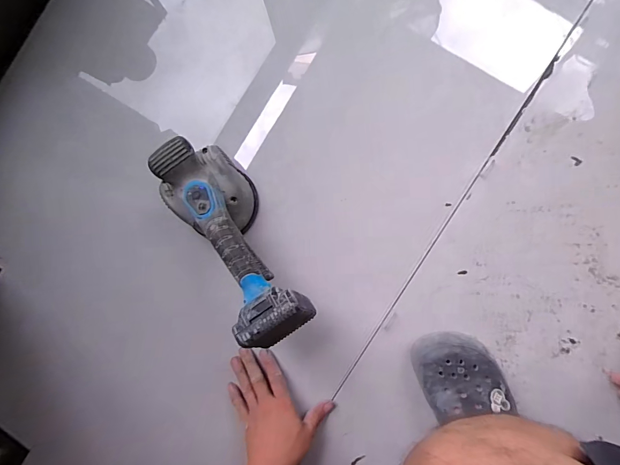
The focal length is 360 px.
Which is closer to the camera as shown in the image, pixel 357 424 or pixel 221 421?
pixel 357 424

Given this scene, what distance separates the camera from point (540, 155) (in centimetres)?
52.2

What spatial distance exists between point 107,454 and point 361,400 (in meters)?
0.530

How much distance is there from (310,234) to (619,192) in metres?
0.461

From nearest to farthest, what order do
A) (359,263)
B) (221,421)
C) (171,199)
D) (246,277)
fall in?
(246,277) → (171,199) → (359,263) → (221,421)

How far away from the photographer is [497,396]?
1.543ft

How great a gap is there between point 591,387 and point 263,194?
0.556 metres

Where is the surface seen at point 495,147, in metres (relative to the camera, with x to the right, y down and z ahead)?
(0.278, -0.127, 0.527)

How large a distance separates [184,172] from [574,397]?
0.635m

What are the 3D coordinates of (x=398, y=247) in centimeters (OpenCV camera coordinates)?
(13.8, 2.4, 55.1)

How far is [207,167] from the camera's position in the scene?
501 mm

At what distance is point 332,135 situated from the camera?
56.8 cm

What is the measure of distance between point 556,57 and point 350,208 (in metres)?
0.377

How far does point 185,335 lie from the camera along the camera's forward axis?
81.4 centimetres

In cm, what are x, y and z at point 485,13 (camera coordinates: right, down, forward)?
(26.5, -33.1, 53.3)

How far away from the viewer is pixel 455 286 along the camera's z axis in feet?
1.736

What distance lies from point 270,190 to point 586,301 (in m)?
0.494

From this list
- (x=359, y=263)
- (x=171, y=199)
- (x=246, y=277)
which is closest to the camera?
(x=246, y=277)

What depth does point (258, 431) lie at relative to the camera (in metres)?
0.486

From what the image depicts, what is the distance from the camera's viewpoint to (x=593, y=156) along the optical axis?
1.699ft

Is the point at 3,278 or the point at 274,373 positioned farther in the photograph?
the point at 3,278

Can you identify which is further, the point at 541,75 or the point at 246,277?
the point at 541,75

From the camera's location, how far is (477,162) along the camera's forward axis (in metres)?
0.528
